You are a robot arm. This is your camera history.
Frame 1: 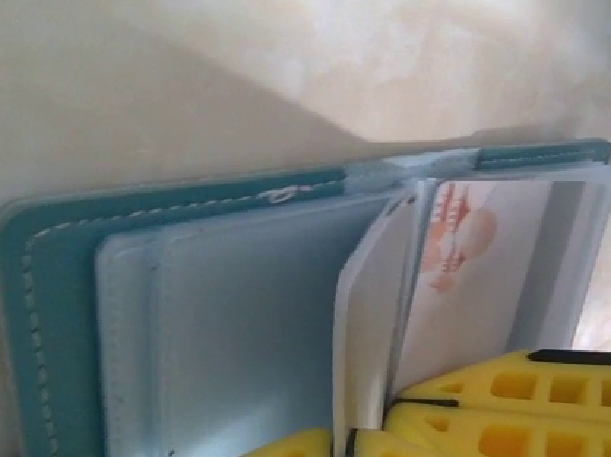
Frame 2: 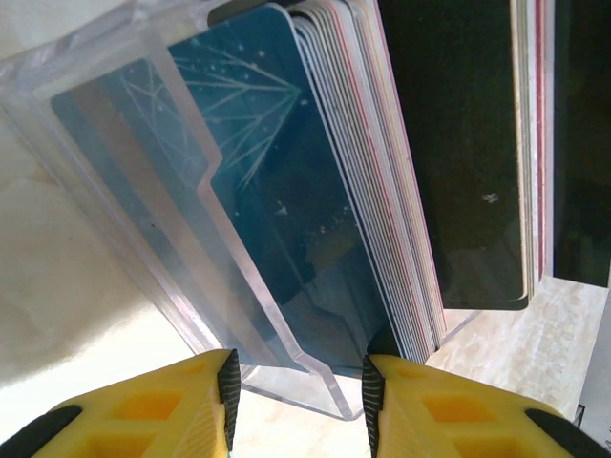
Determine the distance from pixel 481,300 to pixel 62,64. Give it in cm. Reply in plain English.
I'd say 10.9 cm.
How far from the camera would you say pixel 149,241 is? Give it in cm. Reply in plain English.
That's 9.8 cm.
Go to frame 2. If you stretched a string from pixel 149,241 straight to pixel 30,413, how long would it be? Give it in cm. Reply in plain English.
Close to 5.1 cm.
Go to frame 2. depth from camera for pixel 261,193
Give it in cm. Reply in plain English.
Approximately 7.2 cm.
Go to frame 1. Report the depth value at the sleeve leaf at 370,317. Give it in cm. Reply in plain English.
The depth is 10.8 cm.
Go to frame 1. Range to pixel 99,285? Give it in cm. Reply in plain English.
Around 8.0 cm.
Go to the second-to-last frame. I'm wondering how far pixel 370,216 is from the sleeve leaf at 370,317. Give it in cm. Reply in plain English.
Approximately 1.9 cm.
